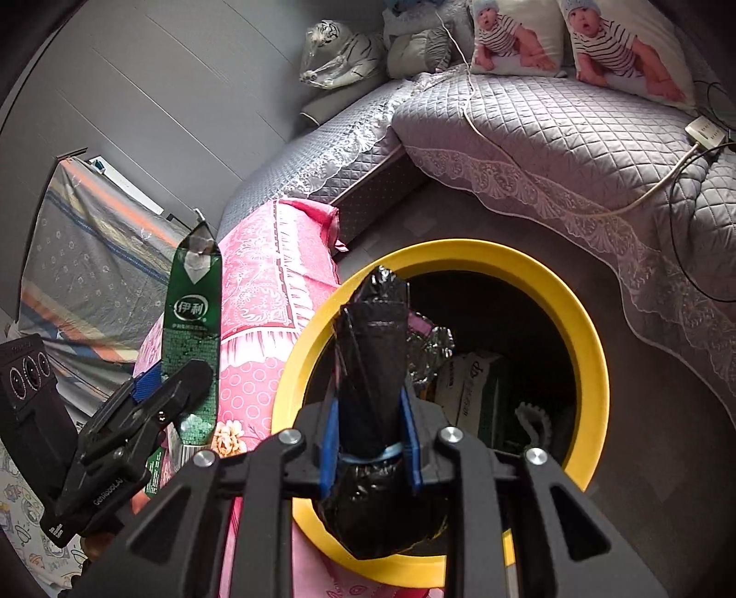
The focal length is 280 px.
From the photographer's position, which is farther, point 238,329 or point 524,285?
point 238,329

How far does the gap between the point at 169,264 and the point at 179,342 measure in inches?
63.39

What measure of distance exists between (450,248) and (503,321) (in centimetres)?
8.1

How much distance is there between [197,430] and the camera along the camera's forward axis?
5.05 inches

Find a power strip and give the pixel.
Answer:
(704,129)

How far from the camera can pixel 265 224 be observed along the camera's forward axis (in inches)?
20.95

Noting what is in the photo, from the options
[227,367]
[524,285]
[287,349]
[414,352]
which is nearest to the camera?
[414,352]

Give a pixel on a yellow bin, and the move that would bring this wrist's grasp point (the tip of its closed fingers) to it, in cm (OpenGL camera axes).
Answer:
(594, 350), offset (13.1, 1.5, 0.4)

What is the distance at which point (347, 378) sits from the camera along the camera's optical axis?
106 millimetres

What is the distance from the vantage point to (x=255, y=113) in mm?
1415

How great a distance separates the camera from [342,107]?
4.347ft

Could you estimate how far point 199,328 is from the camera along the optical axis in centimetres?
13.2

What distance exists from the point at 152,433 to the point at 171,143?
206.6 cm

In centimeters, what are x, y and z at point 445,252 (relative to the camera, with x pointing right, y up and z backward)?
(6.7, 5.2, -23.2)

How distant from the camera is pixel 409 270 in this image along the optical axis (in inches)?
10.09

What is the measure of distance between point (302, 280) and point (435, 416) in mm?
394

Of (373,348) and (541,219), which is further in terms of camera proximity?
(541,219)

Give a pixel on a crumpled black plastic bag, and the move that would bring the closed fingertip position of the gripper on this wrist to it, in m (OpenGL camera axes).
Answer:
(373, 368), offset (0.001, 0.016, 0.028)

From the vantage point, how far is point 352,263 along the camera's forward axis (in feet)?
3.961

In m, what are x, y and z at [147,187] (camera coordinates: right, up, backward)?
(-1.538, 0.875, -1.375)
